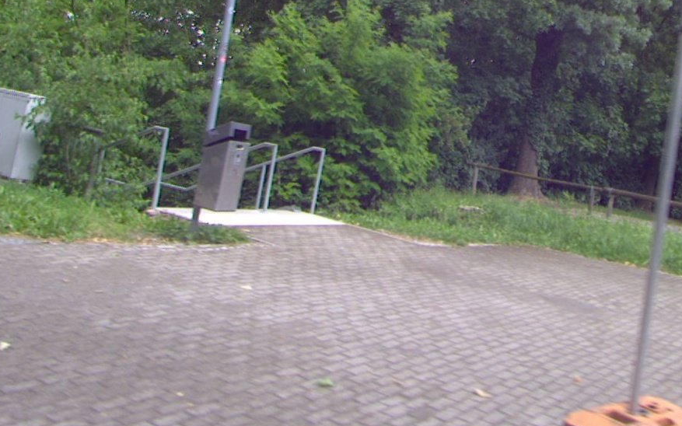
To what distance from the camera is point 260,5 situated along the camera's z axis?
79.4 ft

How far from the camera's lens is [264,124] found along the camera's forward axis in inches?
663

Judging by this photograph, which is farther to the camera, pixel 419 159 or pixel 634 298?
pixel 419 159

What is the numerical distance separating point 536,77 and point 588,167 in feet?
15.7

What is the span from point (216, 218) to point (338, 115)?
19.5ft

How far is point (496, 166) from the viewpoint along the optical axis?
887 inches

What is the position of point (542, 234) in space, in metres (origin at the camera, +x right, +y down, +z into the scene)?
(3.66, 0.39, 13.66)

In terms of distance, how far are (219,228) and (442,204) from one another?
7.83 metres

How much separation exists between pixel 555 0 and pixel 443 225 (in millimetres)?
10309

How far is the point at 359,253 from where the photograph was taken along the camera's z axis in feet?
28.5

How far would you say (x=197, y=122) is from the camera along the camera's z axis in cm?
1927

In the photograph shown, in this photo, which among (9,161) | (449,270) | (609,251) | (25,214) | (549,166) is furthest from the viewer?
(549,166)

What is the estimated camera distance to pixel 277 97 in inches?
613

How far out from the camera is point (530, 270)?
9.62 meters

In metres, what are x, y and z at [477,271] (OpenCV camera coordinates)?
(1.58, 0.65, 8.79)

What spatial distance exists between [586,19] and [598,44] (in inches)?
58.7

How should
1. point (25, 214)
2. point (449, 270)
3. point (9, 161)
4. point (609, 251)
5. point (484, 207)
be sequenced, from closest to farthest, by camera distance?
point (25, 214) < point (449, 270) < point (9, 161) < point (609, 251) < point (484, 207)

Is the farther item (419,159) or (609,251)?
(419,159)

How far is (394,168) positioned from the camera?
1558cm

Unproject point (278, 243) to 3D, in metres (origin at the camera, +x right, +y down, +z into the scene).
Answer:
(-0.64, 0.30, 8.44)

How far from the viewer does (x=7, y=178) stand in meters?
9.74

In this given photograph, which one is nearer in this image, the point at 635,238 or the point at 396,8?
the point at 635,238

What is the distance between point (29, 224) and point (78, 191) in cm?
211
